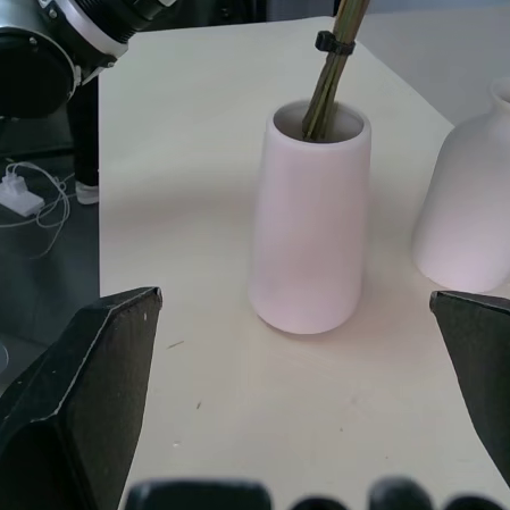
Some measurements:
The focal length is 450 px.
I'm curious how wide the cone vase at (309, 218) is. I need it in meters.
0.066 m
Say the depth of the cone vase at (309, 218). I need it in meters.
0.244 m
How far apart, point to point, are the bottle vase at (486, 192) and the cone vase at (309, 218) (meters)?
0.119 m
